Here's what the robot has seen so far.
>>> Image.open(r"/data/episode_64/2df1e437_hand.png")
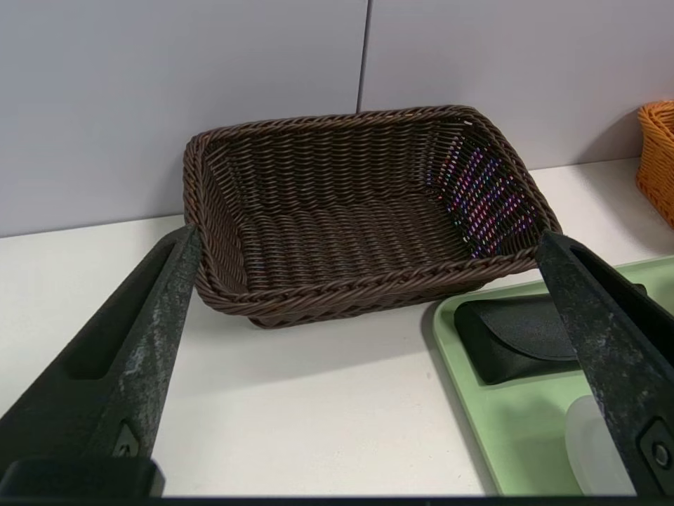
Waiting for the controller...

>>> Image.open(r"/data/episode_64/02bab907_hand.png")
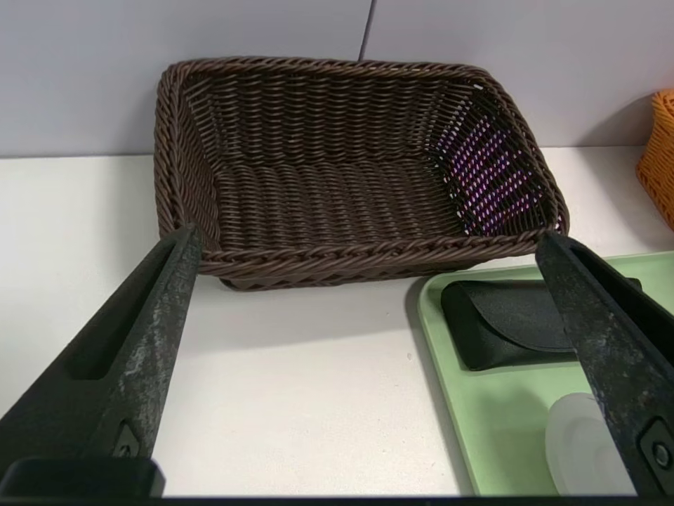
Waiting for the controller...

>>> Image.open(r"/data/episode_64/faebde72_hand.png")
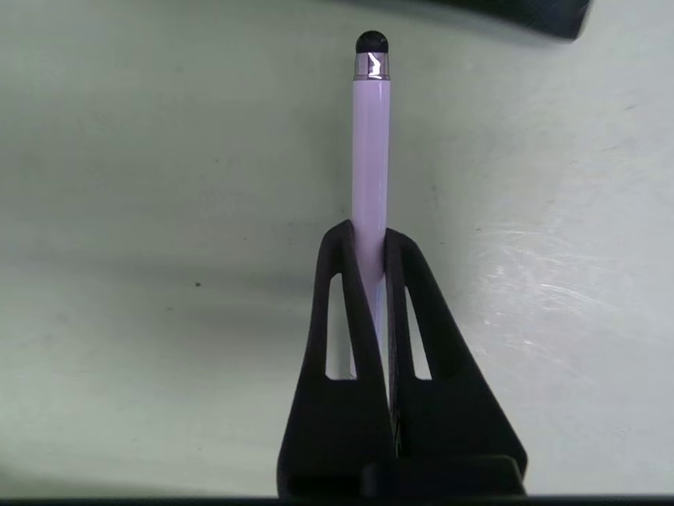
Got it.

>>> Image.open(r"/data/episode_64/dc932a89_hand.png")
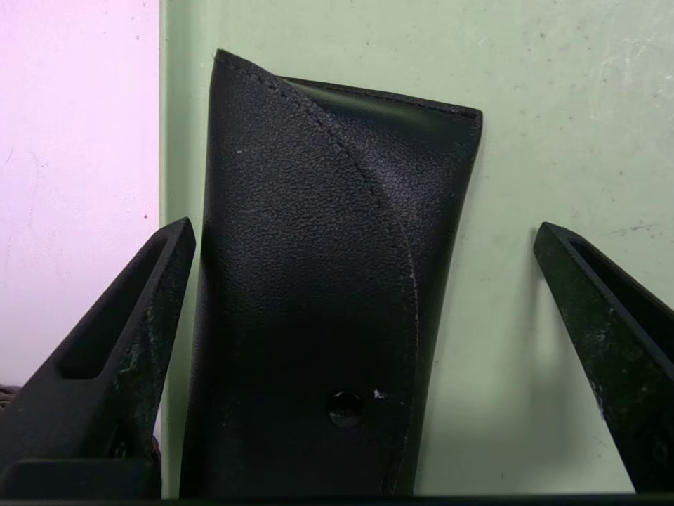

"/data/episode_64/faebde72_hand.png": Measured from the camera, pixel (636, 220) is 13.4 cm away.
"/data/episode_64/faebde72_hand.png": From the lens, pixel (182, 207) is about 13.7 cm away.
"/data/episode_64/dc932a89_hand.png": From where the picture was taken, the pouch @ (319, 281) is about 11.1 cm away.
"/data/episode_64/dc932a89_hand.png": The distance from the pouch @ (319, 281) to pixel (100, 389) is 5.5 cm.
